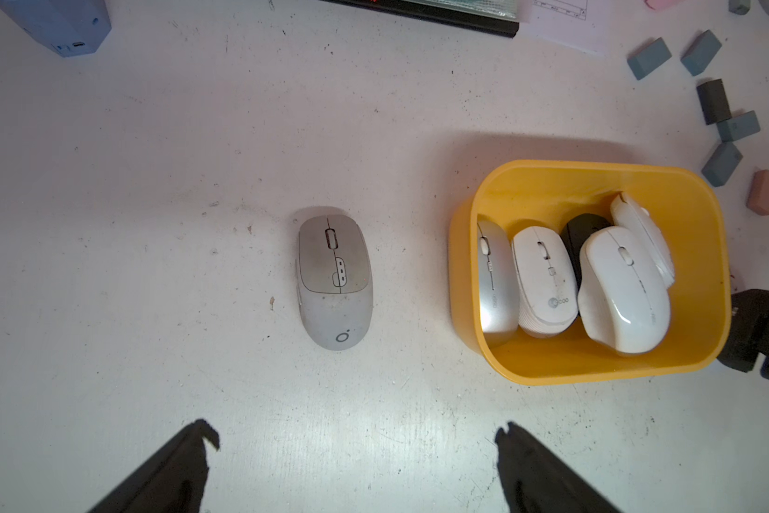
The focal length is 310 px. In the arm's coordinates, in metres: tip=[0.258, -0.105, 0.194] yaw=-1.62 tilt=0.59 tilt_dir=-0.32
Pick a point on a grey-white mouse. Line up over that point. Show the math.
Grey-white mouse: at (333, 256)
Spot straight below the gripper: (314, 349)
Error right in the image ≈ 0.012 m
Error up in the image ≈ 0.073 m
Image right, in the arm's axes = (cos(yaw), sin(yaw)) = (cos(-1.62), sin(-1.62)) = (-0.049, -0.999)
Image up, in the arm's axes = (-sin(yaw), cos(yaw)) = (0.999, -0.049)
Move = error right · image right + error up · image up = 0.012 · (-0.049, -0.999) + 0.073 · (0.999, -0.049) = (0.072, -0.016) m
New position = tip + move = (0.258, -0.105) + (0.072, -0.016) = (0.330, -0.121) m
Distance to move = √(0.072² + (-0.016)²) = 0.074 m
Lined up before the move (within 0.02 m)? 0.074 ≥ 0.02, so no
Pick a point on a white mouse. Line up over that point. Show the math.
White mouse: at (623, 295)
Spot straight below the gripper: (314, 349)
Error right in the image ≈ 0.248 m
Error up in the image ≈ 0.043 m
Image right, in the arm's axes = (cos(yaw), sin(yaw)) = (cos(-1.62), sin(-1.62)) = (-0.049, -0.999)
Image up, in the arm's axes = (-sin(yaw), cos(yaw)) = (0.999, -0.049)
Move = error right · image right + error up · image up = 0.248 · (-0.049, -0.999) + 0.043 · (0.999, -0.049) = (0.031, -0.250) m
New position = tip + move = (0.258, -0.105) + (0.031, -0.250) = (0.289, -0.355) m
Distance to move = √(0.031² + (-0.250)²) = 0.252 m
Lined up before the move (within 0.02 m)? 0.252 ≥ 0.02, so no
